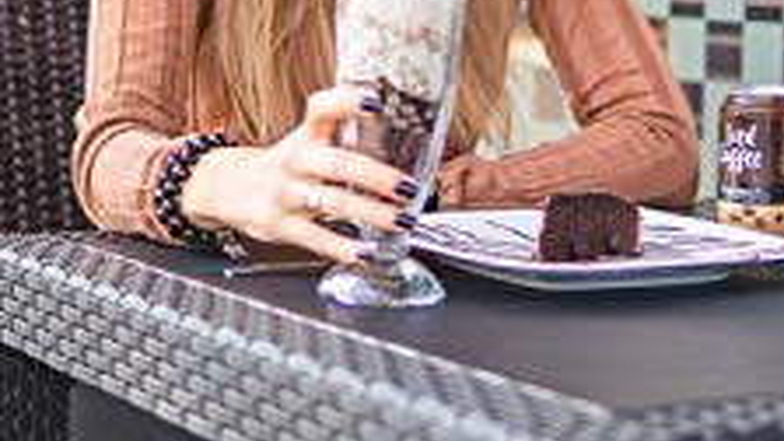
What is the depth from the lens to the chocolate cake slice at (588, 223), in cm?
161.5
